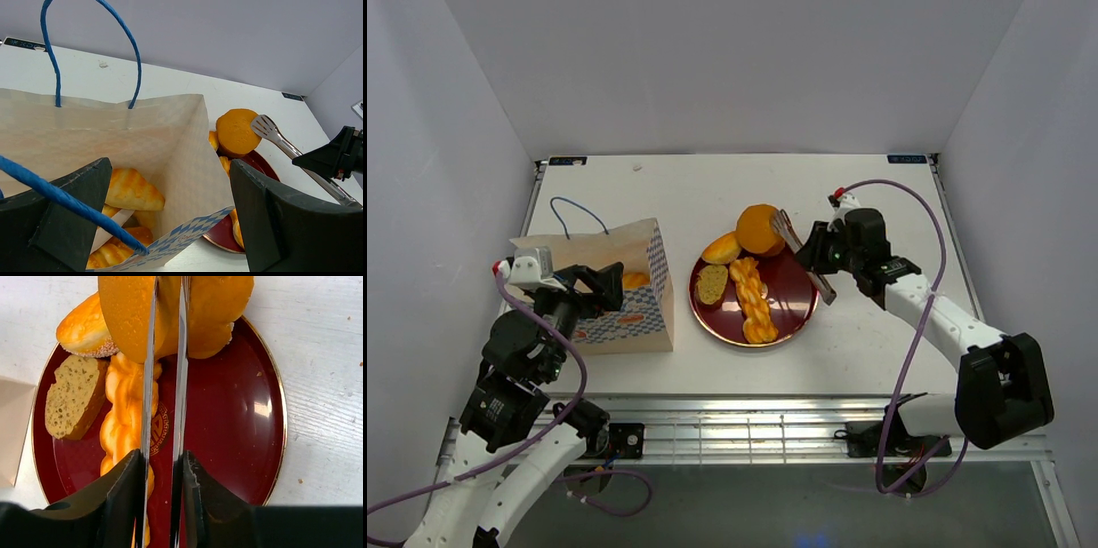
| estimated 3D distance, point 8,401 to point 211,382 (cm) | 26.6 |
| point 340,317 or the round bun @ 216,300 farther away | point 340,317 |
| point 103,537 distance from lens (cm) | 7.2 |
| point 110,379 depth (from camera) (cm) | 30.1 |
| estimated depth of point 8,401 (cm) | 34.8 |
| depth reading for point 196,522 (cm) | 7.9 |
